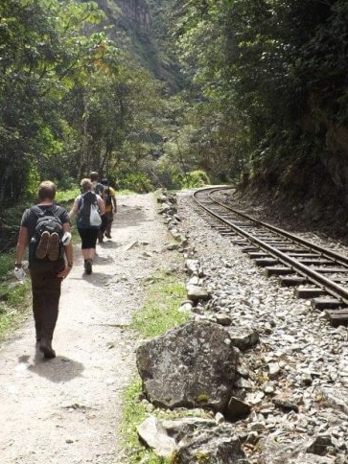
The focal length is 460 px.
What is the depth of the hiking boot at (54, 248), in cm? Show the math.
Endpoints: (56, 233), (53, 261)
Real span: about 31.4 cm
Apparent span = sqrt((56 - 53)^2 + (261 - 233)^2) = 28 px
Depth = focal length * real span / apparent span = 460 * 31.4 / 28 = 515.9 cm
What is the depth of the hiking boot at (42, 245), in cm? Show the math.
Endpoints: (45, 231), (40, 259)
Real span: about 31.4 cm
Apparent span = sqrt((45 - 40)^2 + (259 - 231)^2) = 28 px
Depth = focal length * real span / apparent span = 460 * 31.4 / 28 = 515.9 cm
